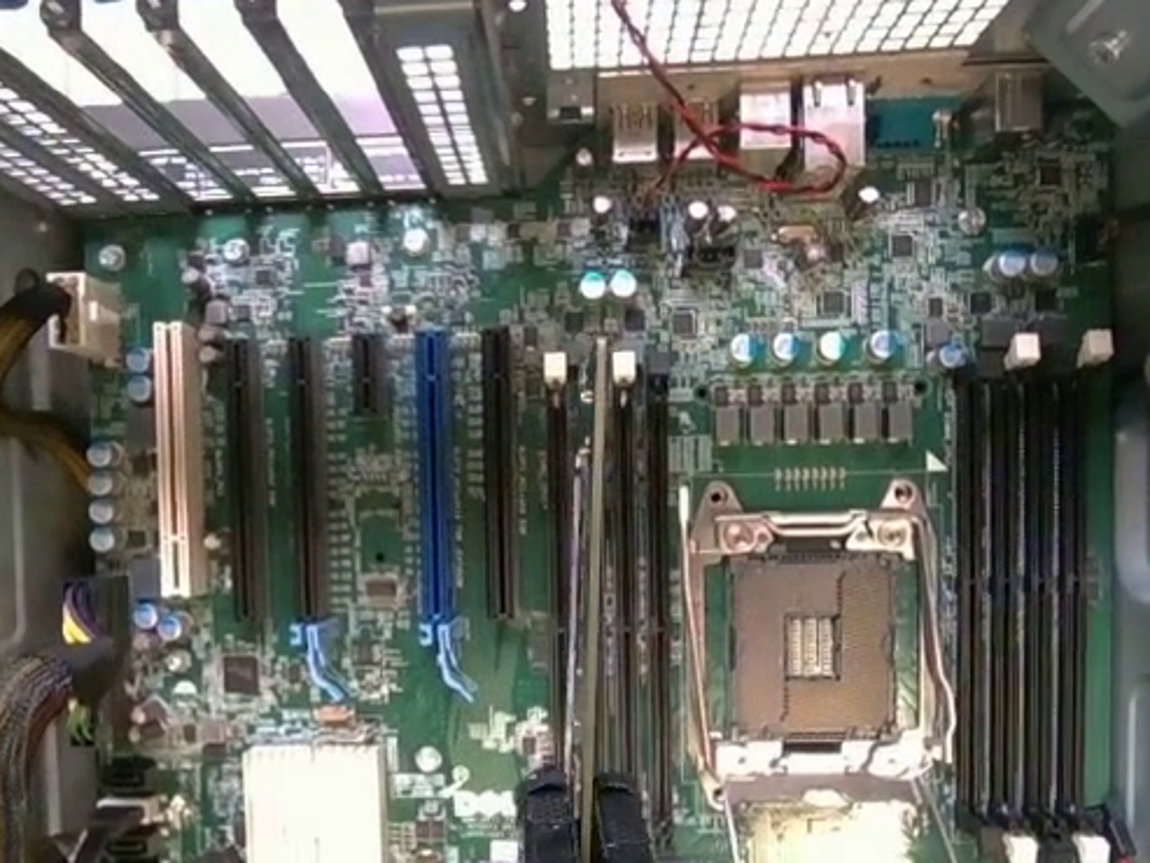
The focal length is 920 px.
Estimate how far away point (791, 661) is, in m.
0.285
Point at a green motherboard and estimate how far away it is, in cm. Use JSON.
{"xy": [337, 726], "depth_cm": 29.9}
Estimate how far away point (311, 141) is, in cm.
24.6
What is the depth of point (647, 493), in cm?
28.7
